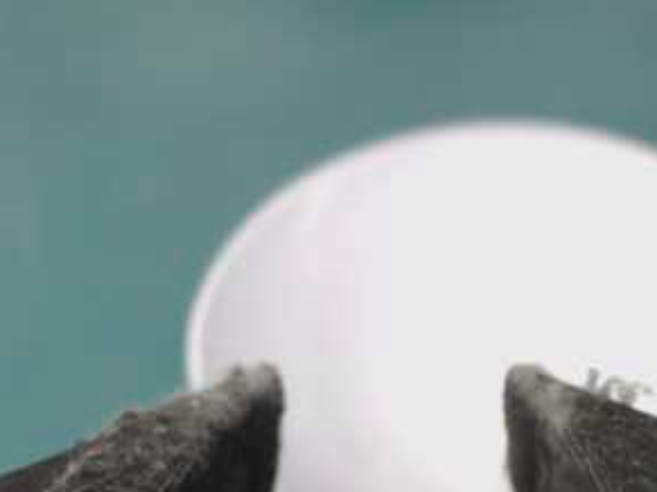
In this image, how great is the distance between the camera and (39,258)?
0.481 meters

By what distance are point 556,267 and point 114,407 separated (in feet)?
0.444

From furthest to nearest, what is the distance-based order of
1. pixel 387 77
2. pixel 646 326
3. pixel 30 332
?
pixel 387 77
pixel 30 332
pixel 646 326

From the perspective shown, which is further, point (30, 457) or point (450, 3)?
point (450, 3)

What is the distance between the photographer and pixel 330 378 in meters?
0.399

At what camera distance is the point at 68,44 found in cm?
56.7

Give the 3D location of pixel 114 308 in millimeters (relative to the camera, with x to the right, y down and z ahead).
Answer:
(-67, 19, 462)

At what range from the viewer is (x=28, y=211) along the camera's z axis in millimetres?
499

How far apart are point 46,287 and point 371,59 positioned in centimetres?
15.2

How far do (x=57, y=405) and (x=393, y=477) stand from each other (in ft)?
0.359

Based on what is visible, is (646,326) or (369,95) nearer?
(646,326)

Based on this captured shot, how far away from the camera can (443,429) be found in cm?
39.7

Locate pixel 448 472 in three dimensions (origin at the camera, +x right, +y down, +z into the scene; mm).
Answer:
(32, 61, 388)

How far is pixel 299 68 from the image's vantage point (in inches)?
21.39

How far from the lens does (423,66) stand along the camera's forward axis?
1.764 feet

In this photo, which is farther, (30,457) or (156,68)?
(156,68)

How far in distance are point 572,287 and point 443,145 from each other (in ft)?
0.178

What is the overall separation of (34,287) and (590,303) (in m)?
0.178

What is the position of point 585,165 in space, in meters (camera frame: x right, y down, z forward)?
(0.072, -0.022, 0.408)

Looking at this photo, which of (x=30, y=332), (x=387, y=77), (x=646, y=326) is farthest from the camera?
(x=387, y=77)

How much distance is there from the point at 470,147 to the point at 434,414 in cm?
7.7

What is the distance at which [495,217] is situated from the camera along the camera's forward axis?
0.417 m

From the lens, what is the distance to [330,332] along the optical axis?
40.5cm
